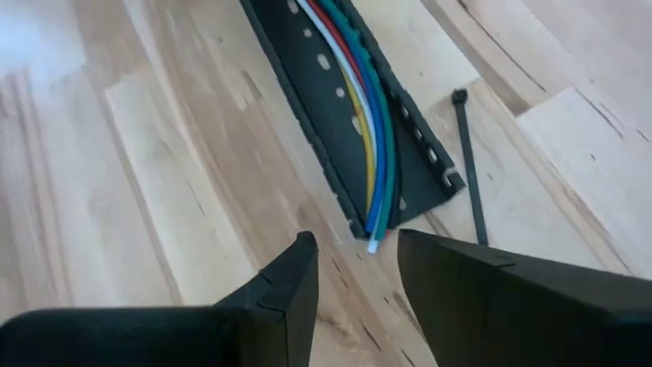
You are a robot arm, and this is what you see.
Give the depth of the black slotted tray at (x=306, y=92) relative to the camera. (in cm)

Estimated at 21.1 centimetres.

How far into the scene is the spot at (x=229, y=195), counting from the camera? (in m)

I'd estimate 0.209 metres.

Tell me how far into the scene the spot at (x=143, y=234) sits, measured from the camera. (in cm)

21.8 centimetres.

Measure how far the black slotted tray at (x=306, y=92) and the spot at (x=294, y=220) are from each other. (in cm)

Approximately 8.2 centimetres.

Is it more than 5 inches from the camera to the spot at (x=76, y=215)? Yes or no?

yes

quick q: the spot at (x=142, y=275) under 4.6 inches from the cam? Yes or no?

no

